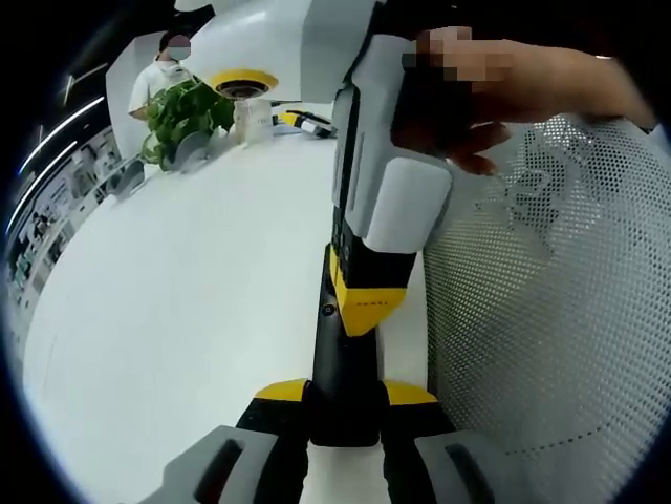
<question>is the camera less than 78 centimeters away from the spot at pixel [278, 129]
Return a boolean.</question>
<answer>true</answer>
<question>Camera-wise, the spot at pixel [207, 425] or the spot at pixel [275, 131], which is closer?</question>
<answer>the spot at pixel [207, 425]</answer>
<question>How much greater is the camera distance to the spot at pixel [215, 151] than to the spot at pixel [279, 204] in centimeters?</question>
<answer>21 centimeters</answer>
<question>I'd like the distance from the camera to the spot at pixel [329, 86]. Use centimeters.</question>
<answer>7 centimeters</answer>
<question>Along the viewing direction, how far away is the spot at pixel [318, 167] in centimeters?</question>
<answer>32 centimeters</answer>
